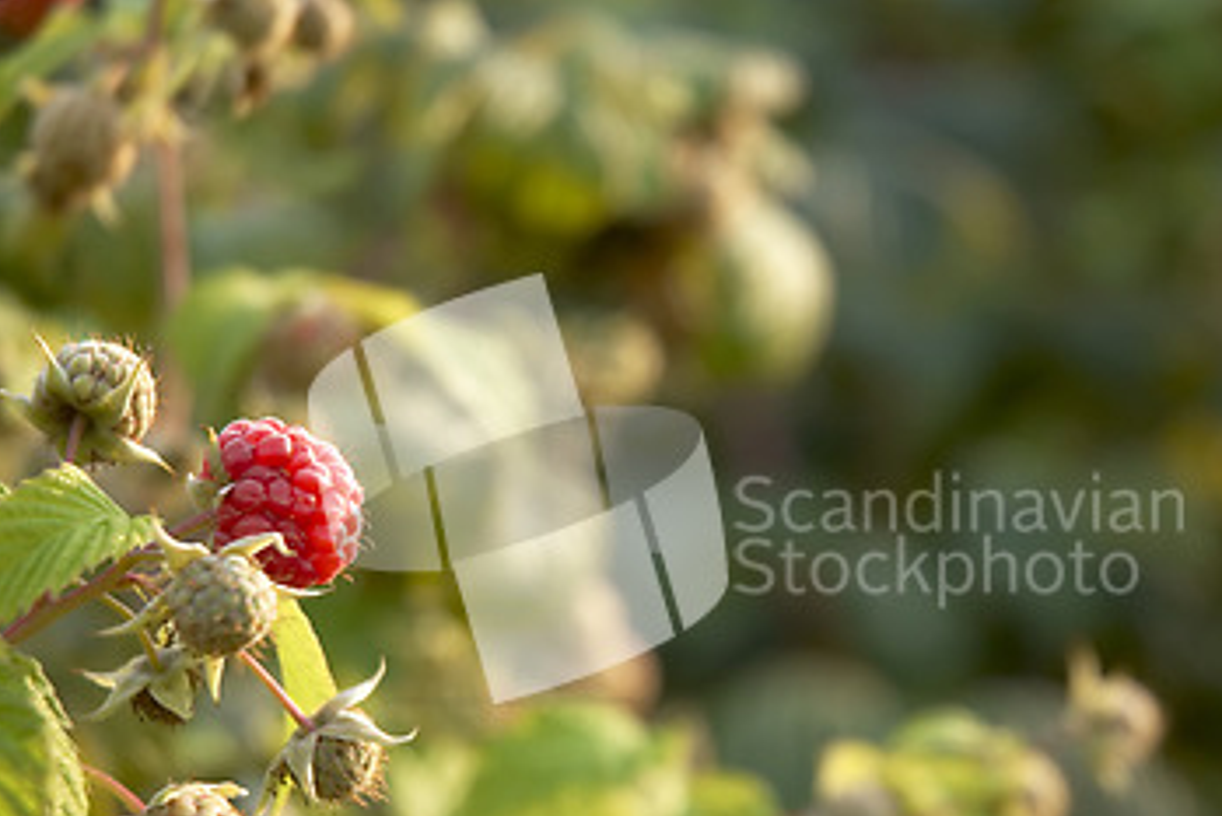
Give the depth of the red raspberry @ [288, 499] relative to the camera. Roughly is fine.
about 12 inches
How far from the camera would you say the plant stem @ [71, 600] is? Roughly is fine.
about 11 inches
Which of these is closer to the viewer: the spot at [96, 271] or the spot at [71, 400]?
the spot at [71, 400]
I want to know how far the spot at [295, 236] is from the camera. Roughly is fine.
about 21 inches
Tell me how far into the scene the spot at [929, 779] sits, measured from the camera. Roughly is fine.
about 18 inches
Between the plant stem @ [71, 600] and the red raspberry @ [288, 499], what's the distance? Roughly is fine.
about 1 inch
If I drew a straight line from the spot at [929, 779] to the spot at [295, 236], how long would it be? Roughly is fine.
about 7 inches
